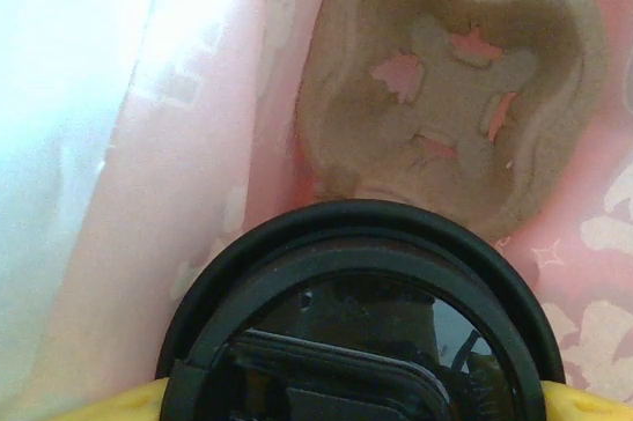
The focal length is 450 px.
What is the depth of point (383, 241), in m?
0.08
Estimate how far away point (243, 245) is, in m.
0.09
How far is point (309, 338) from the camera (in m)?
0.08
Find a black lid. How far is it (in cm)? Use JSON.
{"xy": [358, 356], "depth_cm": 7.6}
